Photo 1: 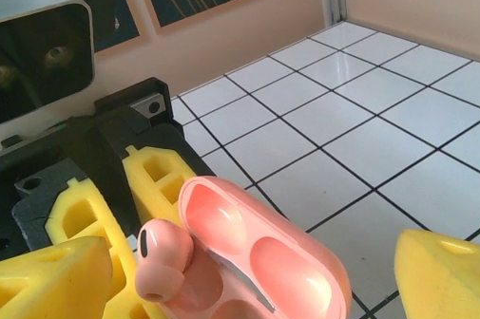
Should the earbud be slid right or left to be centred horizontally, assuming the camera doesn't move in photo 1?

right

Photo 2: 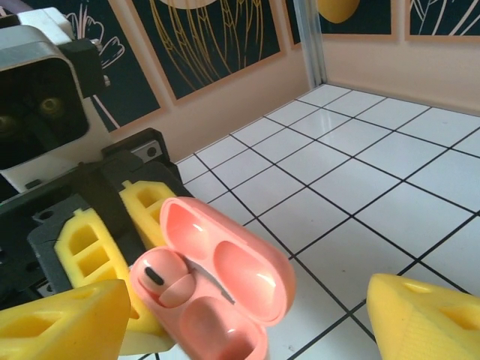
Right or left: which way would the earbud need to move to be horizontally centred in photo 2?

right

